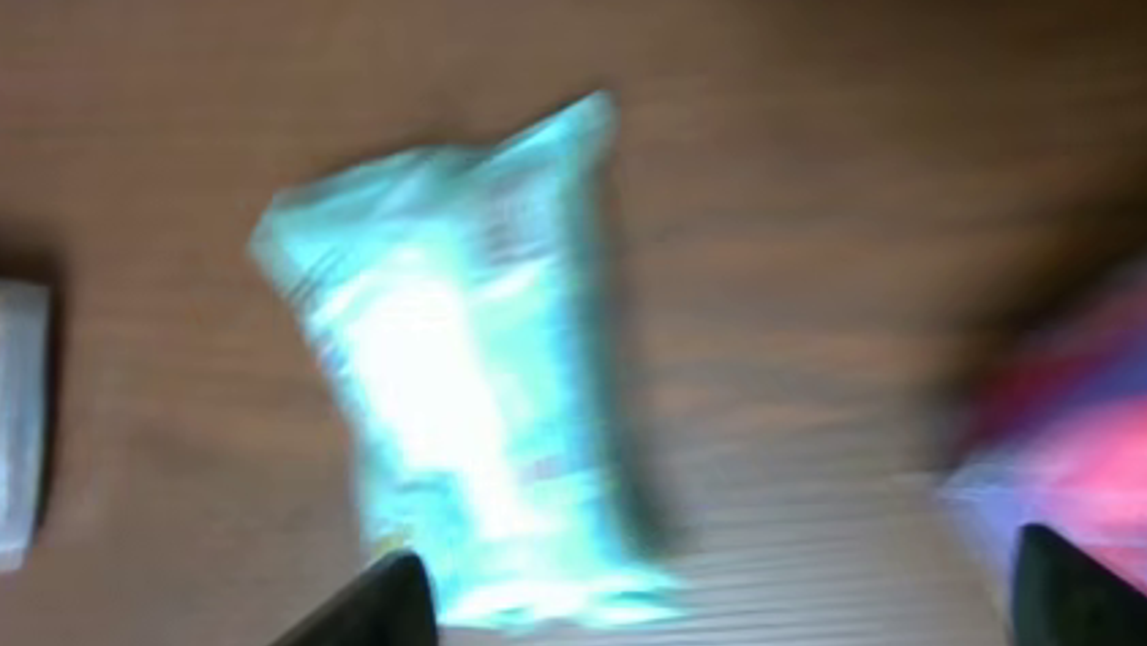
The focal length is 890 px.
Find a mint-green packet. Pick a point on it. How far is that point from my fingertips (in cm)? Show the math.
Where the fingertips would meet: pixel (698, 618), depth ~ 9.5 cm
Mint-green packet: pixel (426, 254), depth ~ 20.4 cm
Ahead = object depth - fingertip depth = 20.4 - 9.5 = 10.9 cm
Right of the fingertips ~ -6.3 cm
Down from the fingertips ~ -4.4 cm
Straight-line distance = sqrt(ahead**2 + right**2 + down**2) = sqrt(10.9**2 + (-6.3)**2 + (-4.4)**2) = 13.3 cm
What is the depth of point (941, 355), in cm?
22.6
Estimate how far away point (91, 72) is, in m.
0.239
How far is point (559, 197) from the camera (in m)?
0.209
